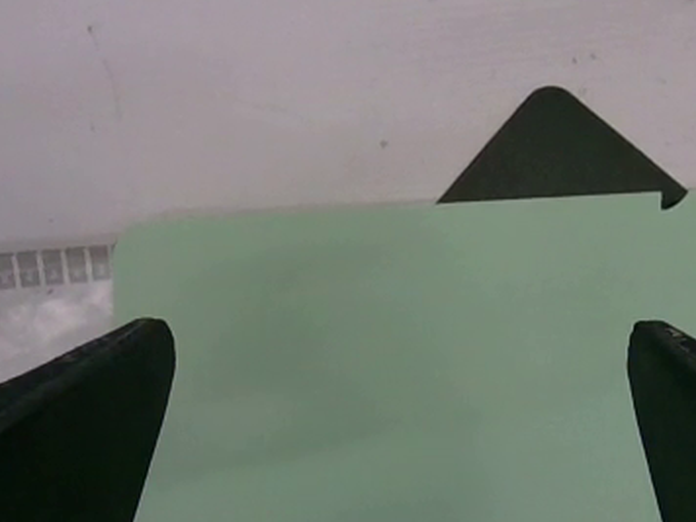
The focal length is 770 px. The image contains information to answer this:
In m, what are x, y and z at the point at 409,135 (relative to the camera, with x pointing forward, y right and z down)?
(0.301, 0.025, -0.050)

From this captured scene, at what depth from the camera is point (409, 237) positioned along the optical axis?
0.919 ft

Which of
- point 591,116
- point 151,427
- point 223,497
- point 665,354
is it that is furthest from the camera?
point 591,116

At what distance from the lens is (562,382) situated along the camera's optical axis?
0.275 m

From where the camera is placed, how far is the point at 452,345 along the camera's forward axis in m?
0.276

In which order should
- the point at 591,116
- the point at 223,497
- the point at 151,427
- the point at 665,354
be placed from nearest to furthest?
1. the point at 665,354
2. the point at 151,427
3. the point at 223,497
4. the point at 591,116

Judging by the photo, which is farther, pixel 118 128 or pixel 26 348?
pixel 118 128

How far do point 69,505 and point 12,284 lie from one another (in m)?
0.180

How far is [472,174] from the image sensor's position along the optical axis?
298mm

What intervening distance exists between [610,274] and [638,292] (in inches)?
0.50

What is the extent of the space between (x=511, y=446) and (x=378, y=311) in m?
0.068

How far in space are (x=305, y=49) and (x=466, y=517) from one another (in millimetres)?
188

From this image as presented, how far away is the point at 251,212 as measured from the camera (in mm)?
298

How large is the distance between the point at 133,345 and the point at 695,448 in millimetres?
95

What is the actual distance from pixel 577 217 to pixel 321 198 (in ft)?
0.322

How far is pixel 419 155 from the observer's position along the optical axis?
30.0cm

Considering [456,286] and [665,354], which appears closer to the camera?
[665,354]

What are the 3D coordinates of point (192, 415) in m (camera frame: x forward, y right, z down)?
(0.270, -0.053, 0.053)

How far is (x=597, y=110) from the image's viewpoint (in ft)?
0.990

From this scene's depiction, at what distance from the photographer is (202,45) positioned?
308 mm

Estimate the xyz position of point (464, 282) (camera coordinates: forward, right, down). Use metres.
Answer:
(0.279, 0.043, 0.008)

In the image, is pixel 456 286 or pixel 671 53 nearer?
pixel 456 286

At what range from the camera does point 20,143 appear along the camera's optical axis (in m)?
0.303
